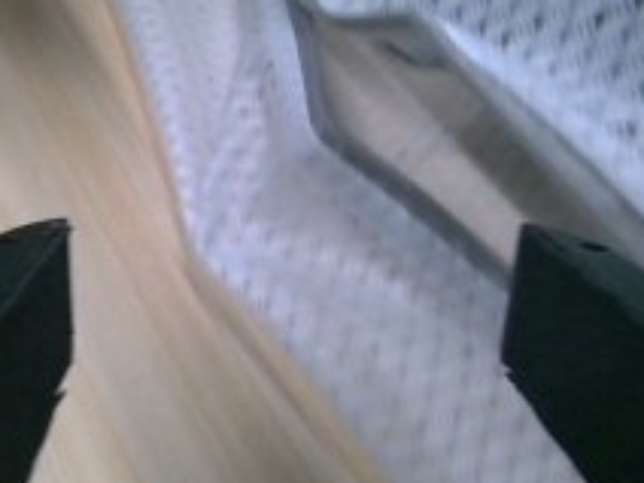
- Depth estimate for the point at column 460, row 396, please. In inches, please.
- The point at column 460, row 396 sits about 5.7in away.
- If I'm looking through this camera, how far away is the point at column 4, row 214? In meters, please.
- Approximately 0.167m.
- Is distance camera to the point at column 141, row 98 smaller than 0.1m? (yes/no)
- no
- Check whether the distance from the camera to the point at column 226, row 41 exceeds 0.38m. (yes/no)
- no
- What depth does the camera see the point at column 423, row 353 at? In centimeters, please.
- I'd say 15.1cm.
